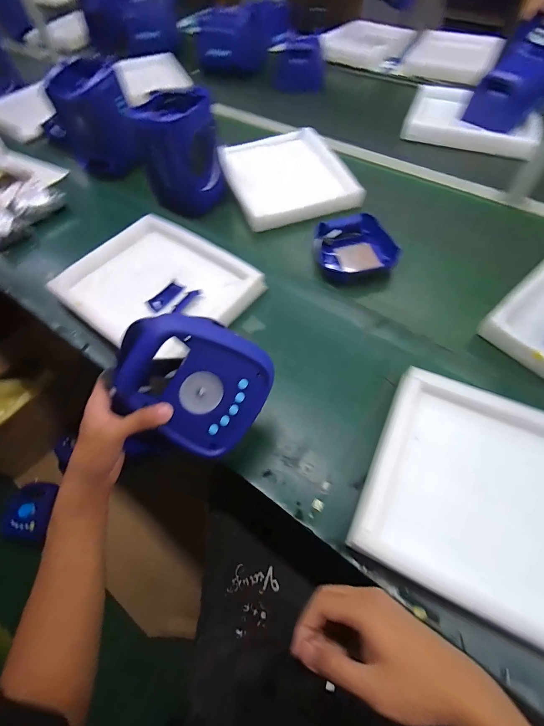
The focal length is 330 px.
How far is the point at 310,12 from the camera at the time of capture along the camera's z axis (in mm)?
1461

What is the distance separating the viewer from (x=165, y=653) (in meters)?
0.774

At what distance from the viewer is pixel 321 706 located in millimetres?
400

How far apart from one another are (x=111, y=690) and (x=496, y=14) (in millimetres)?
2553

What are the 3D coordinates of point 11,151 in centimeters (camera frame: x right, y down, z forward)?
(-85.3, -69.2, 106.6)

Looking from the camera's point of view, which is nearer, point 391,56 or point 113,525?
point 113,525

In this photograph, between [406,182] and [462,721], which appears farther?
[406,182]

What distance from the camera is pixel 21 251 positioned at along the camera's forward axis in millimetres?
841

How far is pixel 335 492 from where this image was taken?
47.4 centimetres

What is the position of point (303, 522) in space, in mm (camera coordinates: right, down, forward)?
(44, 223, 458)

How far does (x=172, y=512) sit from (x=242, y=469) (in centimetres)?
47.5

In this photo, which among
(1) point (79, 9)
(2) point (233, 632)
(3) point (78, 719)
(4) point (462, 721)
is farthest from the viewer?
(1) point (79, 9)

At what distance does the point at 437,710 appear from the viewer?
249 mm

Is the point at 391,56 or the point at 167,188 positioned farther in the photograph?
the point at 391,56

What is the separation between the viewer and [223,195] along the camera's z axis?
87.7cm

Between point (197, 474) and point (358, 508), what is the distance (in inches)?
21.24

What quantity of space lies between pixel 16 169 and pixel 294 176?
0.788 m

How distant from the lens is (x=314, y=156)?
3.013 feet

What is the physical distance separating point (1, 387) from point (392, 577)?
1.405 meters

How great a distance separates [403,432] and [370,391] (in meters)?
0.103

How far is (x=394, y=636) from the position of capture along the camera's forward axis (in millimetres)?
283

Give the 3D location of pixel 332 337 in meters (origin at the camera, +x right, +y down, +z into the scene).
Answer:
(0.119, -0.050, 0.644)

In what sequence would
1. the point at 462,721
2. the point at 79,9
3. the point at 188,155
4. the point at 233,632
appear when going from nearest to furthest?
the point at 462,721 → the point at 233,632 → the point at 188,155 → the point at 79,9
